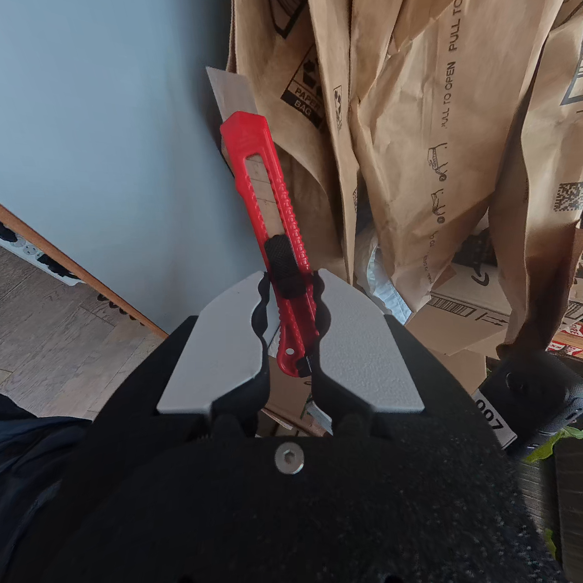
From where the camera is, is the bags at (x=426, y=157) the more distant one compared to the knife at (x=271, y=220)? yes
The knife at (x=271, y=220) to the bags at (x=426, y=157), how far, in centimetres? The distance is about 15.2 centimetres.
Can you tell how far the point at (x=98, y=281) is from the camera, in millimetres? Maybe 125 millimetres.
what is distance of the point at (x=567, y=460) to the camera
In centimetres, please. 181.4 centimetres, roughly.
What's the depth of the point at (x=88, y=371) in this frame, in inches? Estimated at 34.8 inches.
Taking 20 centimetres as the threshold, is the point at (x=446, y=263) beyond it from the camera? yes
